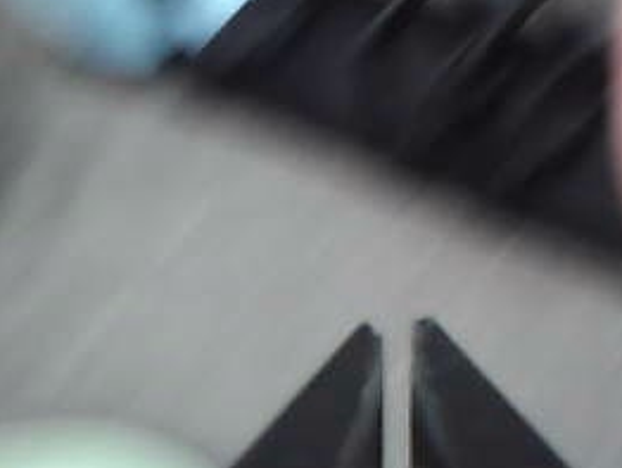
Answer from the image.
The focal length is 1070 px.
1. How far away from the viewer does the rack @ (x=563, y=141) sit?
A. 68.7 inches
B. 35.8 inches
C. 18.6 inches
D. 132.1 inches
C.
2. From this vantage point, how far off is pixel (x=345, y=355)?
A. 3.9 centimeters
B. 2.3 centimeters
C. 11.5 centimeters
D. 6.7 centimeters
C.
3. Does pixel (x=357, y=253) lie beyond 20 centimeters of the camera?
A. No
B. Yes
B.
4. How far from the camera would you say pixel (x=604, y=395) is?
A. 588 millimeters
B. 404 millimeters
B.
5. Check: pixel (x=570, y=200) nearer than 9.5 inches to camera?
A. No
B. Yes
A.
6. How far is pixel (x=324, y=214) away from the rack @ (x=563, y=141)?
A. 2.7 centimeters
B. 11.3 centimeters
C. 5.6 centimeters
B.
